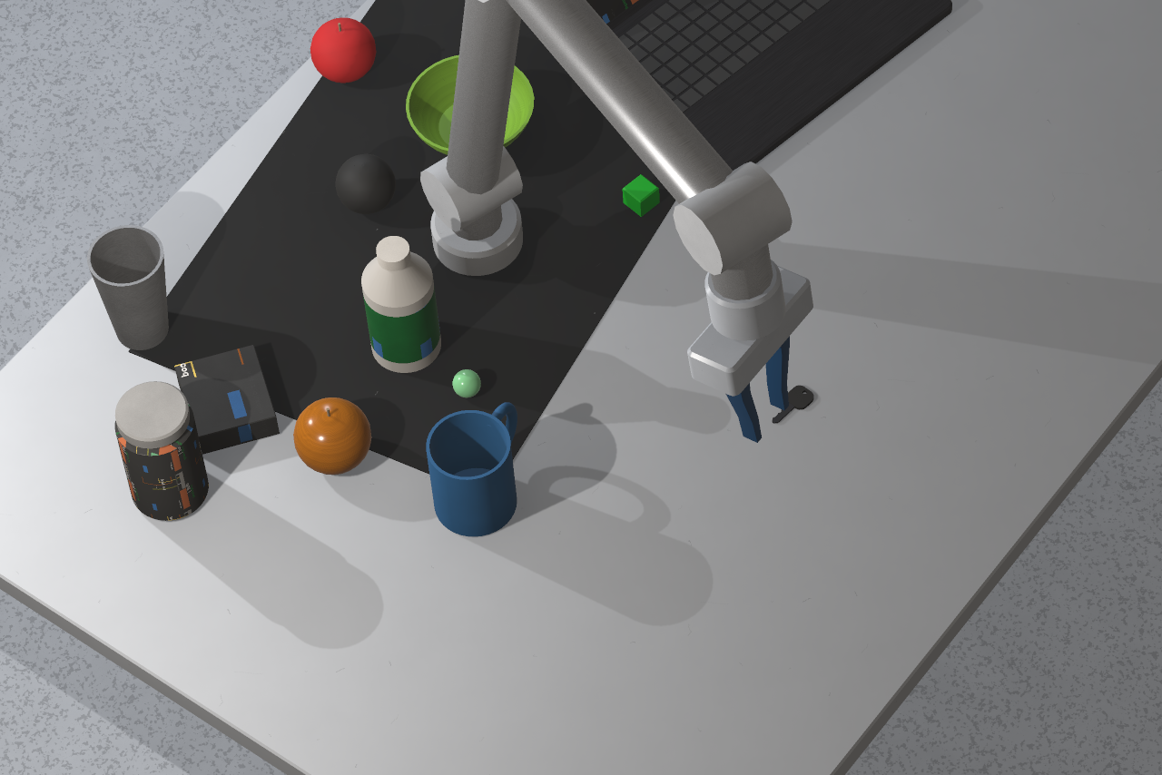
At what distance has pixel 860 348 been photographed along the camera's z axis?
12.034 feet

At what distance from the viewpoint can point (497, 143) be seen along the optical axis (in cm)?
358.0

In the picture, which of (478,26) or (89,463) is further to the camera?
(89,463)

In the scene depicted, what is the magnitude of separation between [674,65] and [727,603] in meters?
0.606

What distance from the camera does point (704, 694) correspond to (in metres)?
3.463

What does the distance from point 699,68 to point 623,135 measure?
24.99 inches

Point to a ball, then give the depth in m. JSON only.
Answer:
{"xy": [467, 383], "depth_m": 3.637}

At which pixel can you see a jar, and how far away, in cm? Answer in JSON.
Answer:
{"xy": [161, 451], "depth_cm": 350.4}

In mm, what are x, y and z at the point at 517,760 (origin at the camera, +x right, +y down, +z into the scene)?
(-54, 320, 3434)

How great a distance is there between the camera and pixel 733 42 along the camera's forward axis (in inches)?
152.33

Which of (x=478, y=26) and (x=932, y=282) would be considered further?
(x=932, y=282)

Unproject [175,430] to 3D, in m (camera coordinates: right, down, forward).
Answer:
(-0.354, 0.038, 3.496)

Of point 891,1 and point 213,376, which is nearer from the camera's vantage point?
point 213,376

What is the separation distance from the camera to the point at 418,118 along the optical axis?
3823mm

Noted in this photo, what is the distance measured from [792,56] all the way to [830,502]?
20.02 inches

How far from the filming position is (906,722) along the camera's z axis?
4.154 meters

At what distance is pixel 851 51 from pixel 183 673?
0.909 m

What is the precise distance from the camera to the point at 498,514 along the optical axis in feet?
11.653

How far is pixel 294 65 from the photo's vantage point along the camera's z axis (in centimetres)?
471.2
